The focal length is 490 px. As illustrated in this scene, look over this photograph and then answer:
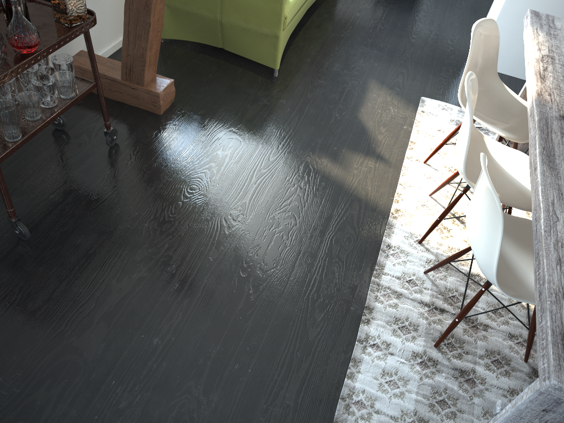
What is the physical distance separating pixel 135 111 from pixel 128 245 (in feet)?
3.36

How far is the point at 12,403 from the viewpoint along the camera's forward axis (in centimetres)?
165

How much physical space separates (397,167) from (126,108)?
5.36 ft

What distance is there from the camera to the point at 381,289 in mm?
2204

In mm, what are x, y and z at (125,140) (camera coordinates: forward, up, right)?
(2683, 392, -858)

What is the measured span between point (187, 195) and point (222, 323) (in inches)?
29.4

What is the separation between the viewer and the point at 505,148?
2377 millimetres

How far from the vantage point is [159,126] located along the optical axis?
2808 mm

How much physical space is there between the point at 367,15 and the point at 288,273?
299 centimetres

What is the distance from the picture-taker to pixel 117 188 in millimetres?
2418

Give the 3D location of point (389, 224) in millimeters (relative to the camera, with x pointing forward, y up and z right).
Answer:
(2497, -69, 548)

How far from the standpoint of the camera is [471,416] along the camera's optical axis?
185 centimetres

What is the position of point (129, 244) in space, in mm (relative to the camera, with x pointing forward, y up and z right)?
(2192, -147, -684)

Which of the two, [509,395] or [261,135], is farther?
[261,135]

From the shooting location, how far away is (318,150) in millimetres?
2864

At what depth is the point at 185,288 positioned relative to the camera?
6.79 feet

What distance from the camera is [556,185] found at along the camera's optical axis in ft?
5.34

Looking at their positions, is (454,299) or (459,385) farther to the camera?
(454,299)

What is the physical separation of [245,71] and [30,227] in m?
1.80

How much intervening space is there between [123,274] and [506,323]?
5.56 ft

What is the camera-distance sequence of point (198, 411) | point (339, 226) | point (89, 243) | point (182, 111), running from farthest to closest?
point (182, 111) > point (339, 226) > point (89, 243) > point (198, 411)

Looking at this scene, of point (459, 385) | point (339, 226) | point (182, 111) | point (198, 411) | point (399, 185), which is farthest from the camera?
point (182, 111)

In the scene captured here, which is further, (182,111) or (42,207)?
(182,111)
